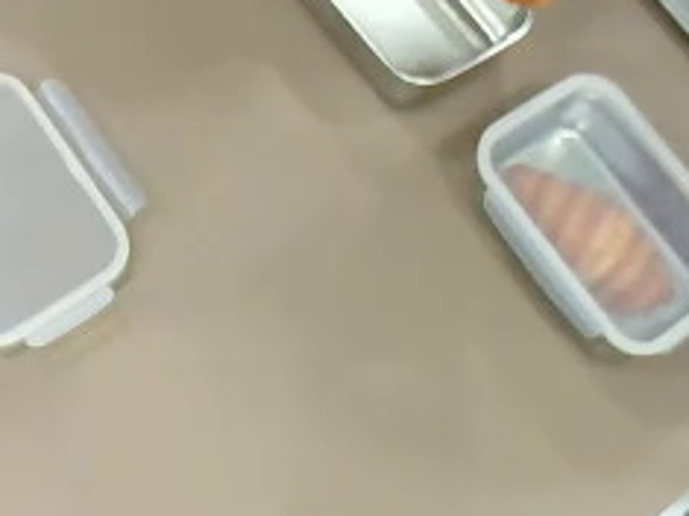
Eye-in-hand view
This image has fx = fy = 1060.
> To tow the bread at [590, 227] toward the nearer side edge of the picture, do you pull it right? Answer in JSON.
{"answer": "yes"}
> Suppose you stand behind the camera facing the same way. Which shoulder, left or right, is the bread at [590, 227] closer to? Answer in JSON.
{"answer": "right"}
